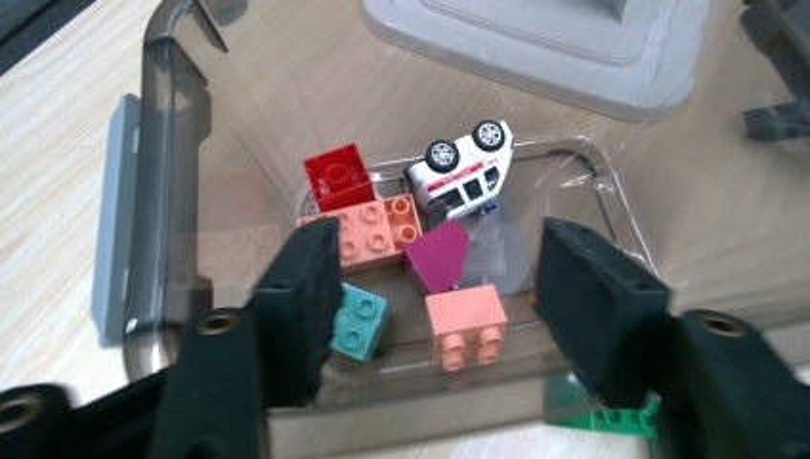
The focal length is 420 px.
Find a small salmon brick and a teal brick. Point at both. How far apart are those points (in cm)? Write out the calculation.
Small salmon brick: at (463, 322), depth ≈ 18.1 cm
Teal brick: at (358, 322), depth ≈ 20.2 cm
Offset across the image ≈ 4.8 cm
Depth offset = 20.2 − 18.1 = 2.1 cm
Total distance = √(offset across the image² + depth offset²) = √(4.8² + 2.1²) = 5.2 cm
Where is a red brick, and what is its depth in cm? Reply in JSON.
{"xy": [339, 173], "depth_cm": 23.6}
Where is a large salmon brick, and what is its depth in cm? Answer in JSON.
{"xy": [371, 230], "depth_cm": 22.0}
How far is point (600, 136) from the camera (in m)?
0.271
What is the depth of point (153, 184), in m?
0.117
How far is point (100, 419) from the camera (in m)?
0.062
